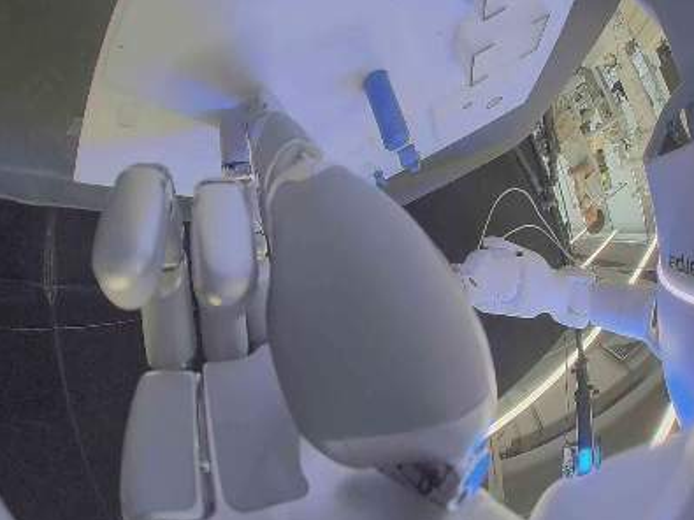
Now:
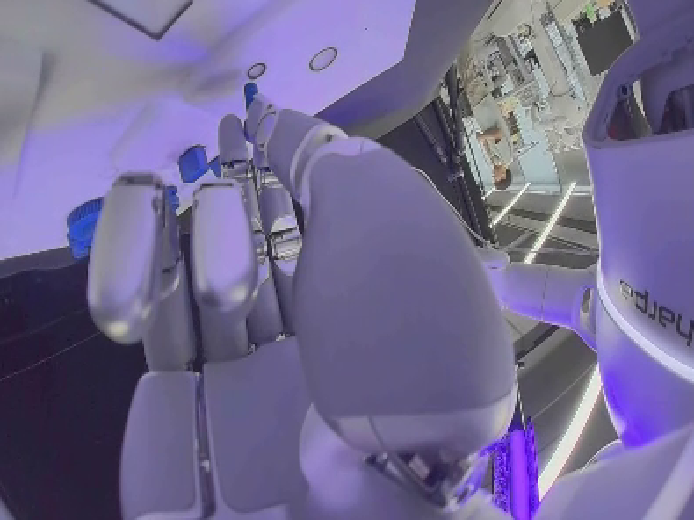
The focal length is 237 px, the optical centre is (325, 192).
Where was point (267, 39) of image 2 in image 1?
[478, 89]
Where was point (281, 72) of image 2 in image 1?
[472, 107]
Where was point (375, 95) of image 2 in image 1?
[498, 127]
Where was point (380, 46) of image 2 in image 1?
[515, 94]
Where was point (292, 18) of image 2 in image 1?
[491, 80]
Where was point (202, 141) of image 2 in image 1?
[414, 142]
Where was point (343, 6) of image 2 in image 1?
[510, 74]
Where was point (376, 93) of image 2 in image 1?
[500, 126]
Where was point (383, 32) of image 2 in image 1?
[520, 86]
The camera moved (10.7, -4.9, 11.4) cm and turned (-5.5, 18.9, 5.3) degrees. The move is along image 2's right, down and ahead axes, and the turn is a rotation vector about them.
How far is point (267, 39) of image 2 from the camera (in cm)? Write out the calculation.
In image 1: (478, 89)
Lens distortion: too large to triangulate
Estimated depth ~ 11.9 cm
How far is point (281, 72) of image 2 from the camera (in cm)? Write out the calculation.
In image 1: (472, 107)
Lens distortion: too large to triangulate
Estimated depth ~ 15.3 cm
